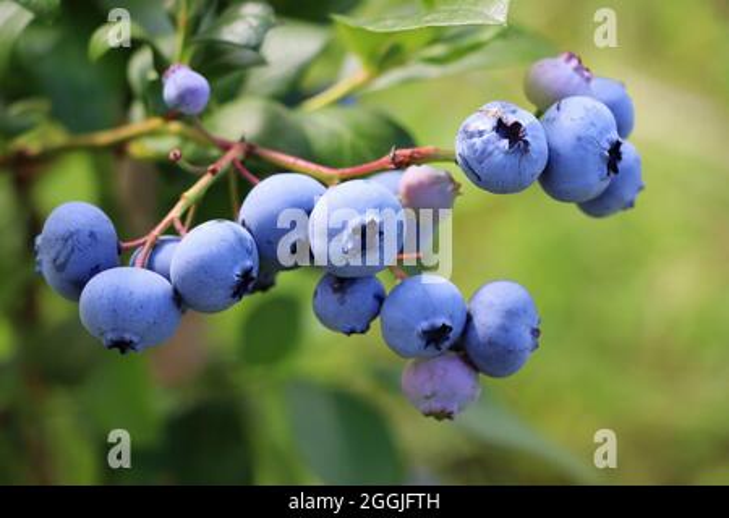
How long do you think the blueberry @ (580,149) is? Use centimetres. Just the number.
1.5
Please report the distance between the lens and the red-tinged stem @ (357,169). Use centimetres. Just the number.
24.2
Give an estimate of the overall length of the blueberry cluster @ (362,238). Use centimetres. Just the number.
8.3
